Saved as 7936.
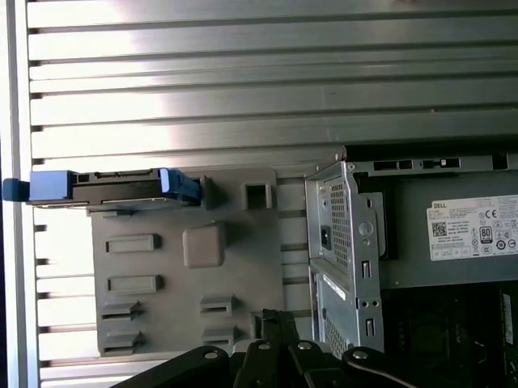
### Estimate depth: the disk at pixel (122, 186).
Around 22.6 cm.

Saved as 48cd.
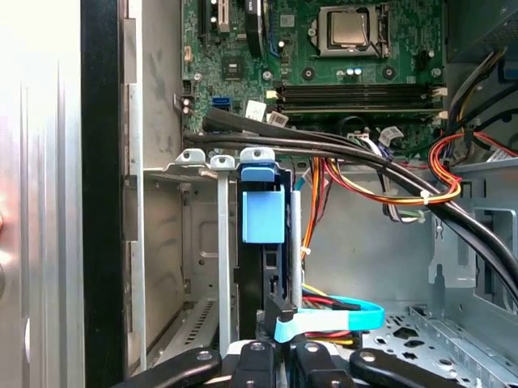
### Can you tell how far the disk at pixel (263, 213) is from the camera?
Approximately 16.2 cm.

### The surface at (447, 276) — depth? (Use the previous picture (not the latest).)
The depth is 22.6 cm.

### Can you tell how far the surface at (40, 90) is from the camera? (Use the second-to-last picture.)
The surface at (40, 90) sits about 38.2 cm away.

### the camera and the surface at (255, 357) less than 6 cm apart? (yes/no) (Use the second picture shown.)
no

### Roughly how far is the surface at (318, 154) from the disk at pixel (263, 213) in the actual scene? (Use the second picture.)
I'd say 9.3 cm.

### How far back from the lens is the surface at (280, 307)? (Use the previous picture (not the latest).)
Around 37.5 cm.

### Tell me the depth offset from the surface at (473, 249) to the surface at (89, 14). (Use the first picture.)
About 15.9 cm further away.

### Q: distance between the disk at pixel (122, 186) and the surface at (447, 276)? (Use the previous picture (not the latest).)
It's about 24.0 cm.

